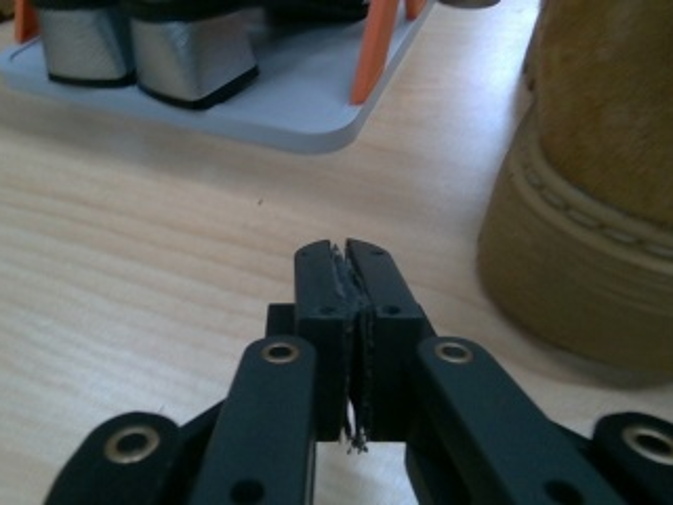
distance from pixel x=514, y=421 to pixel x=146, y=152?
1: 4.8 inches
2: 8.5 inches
2
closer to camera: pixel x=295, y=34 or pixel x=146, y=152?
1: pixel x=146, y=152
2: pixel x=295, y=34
1
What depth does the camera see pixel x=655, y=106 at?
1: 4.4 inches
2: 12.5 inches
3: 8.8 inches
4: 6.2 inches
1
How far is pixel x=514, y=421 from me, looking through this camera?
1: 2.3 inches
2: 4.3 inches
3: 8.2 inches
1
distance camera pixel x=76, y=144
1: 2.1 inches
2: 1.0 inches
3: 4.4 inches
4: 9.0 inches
4
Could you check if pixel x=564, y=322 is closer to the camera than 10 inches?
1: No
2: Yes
2
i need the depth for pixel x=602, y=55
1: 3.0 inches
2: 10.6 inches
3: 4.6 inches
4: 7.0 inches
3
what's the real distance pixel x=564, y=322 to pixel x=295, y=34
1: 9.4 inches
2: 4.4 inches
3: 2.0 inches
1
